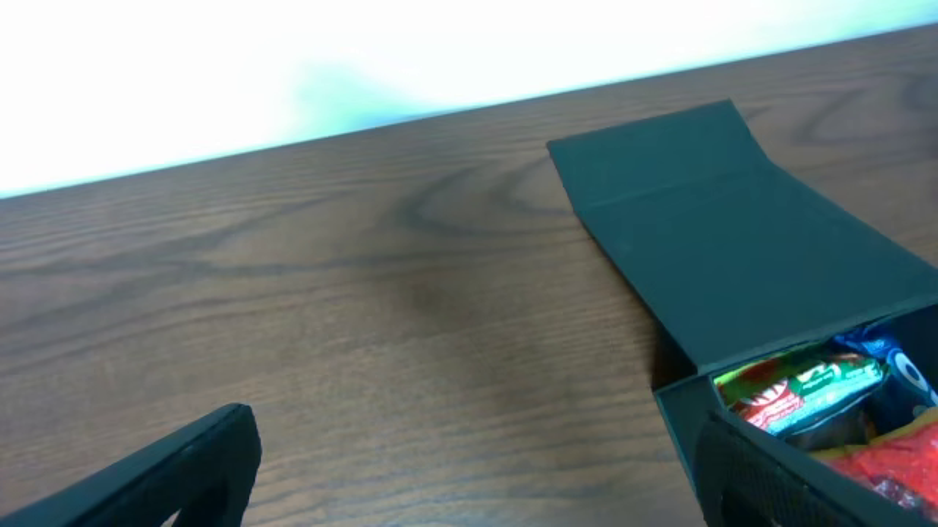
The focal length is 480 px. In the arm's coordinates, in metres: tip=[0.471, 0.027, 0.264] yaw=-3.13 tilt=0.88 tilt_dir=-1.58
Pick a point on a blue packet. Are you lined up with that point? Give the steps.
Blue packet: pixel (903, 395)
Where the gripper would land if lowered vertically: (459, 466)
Offset right in the image: about 0.309 m
Offset up in the image: about 0.045 m
Image right, in the arm's axes = (cos(yaw), sin(yaw)) = (cos(-3.13), sin(-3.13)) = (-1.000, -0.012)
Image up, in the arm's axes = (-sin(yaw), cos(yaw)) = (0.012, -1.000)
Move = offset right * image right + offset up * image up = 0.309 * (-1.000, -0.012) + 0.045 * (0.012, -1.000) = (-0.308, -0.049) m
New position = tip + move = (0.471, 0.027) + (-0.308, -0.049) = (0.163, -0.022) m
Distance to move = sqrt((-0.308)^2 + (-0.049)^2) = 0.312 m
Lined up (within 0.02 m)? 0.312 >= 0.02, so no
